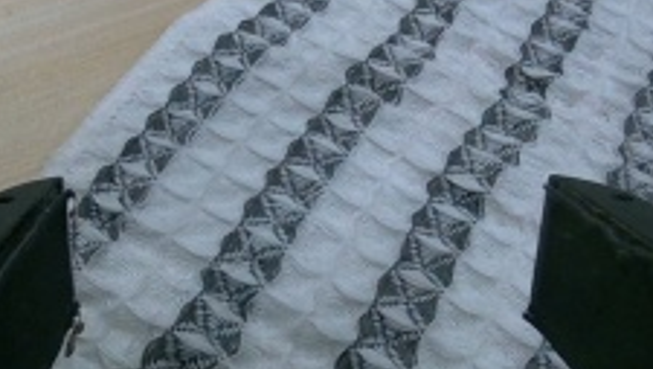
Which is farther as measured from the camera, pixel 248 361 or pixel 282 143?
pixel 282 143

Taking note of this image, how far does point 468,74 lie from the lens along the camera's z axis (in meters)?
0.184

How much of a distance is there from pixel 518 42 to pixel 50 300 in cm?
15.7

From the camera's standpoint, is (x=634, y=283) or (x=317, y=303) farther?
(x=317, y=303)

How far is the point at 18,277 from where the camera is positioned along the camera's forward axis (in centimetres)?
7.4

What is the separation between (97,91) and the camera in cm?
16.1

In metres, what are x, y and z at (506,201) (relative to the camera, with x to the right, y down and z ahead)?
(0.045, 0.004, 0.166)

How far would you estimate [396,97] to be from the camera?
176 mm

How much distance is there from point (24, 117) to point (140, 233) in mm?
45

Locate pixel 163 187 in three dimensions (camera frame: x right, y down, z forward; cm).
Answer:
(-4.0, 0.1, 15.0)

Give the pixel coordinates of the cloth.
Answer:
[451,178]

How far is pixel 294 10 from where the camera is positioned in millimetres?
186

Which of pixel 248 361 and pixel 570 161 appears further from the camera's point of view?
pixel 570 161

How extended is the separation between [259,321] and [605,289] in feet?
0.247

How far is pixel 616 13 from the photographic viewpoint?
0.209m

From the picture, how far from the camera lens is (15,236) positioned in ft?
0.253

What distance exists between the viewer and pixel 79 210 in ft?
0.468

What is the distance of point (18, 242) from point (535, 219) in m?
0.126
